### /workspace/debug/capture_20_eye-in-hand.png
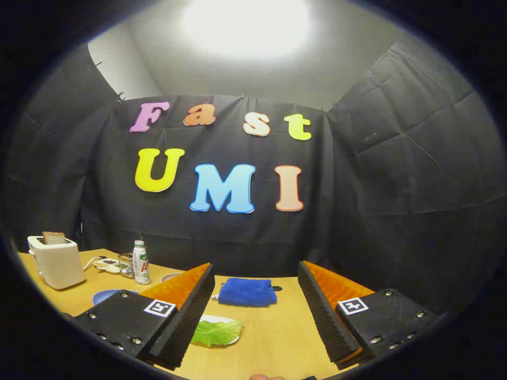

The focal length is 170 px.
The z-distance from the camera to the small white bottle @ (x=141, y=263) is 496mm.
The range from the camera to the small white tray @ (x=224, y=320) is 354mm.
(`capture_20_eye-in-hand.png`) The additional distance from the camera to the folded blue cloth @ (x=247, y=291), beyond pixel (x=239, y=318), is 111mm.
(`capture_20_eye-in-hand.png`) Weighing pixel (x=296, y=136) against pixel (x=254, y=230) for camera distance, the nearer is pixel (x=254, y=230).
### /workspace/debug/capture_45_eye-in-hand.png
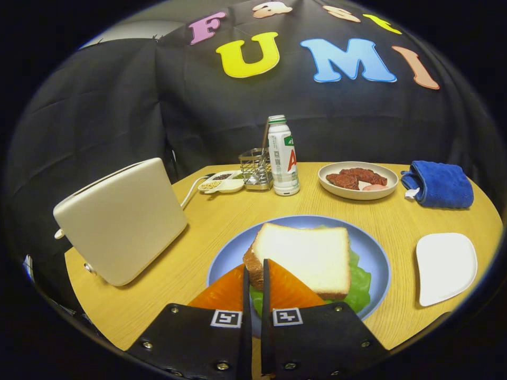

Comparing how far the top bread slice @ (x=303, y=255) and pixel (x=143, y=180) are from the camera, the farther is pixel (x=143, y=180).
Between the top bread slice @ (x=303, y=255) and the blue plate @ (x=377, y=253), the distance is 94mm.
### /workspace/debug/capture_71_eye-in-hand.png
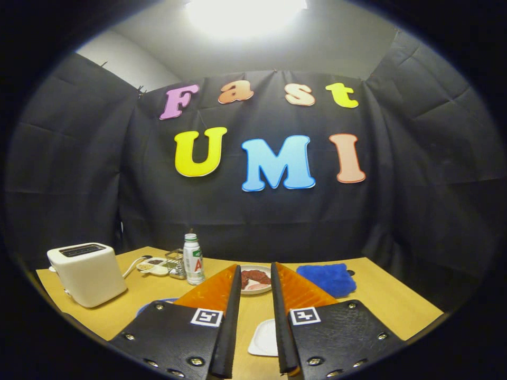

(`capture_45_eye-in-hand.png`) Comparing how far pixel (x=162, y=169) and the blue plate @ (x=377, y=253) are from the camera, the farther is pixel (x=162, y=169).
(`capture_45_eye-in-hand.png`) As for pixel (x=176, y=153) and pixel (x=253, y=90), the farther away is pixel (x=176, y=153).
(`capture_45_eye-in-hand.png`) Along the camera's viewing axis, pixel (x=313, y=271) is 137mm out.
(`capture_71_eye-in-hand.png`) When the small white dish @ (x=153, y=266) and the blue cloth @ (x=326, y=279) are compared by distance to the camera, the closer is the blue cloth.
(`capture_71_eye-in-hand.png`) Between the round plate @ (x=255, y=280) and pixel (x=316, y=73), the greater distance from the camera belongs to pixel (x=316, y=73).
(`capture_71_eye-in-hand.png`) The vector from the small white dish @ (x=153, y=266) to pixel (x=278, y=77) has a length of 1476mm.
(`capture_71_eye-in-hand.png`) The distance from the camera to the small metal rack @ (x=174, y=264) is 554mm.
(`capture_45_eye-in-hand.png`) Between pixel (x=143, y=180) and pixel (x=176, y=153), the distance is 879mm.
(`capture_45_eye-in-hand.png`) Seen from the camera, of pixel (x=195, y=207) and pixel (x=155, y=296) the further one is pixel (x=195, y=207).
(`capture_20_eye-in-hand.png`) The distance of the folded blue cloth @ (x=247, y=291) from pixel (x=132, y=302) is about 533mm.
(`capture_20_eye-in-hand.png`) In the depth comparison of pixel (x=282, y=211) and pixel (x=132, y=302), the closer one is pixel (x=132, y=302).
